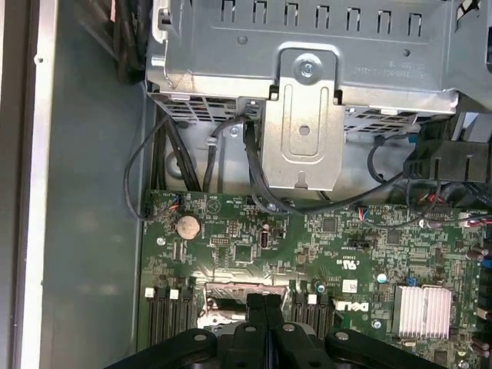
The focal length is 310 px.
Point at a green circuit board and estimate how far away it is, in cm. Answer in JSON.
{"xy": [359, 261], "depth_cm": 26.9}
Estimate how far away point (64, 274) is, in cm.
14.2
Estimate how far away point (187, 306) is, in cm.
26.5
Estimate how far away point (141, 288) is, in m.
0.266
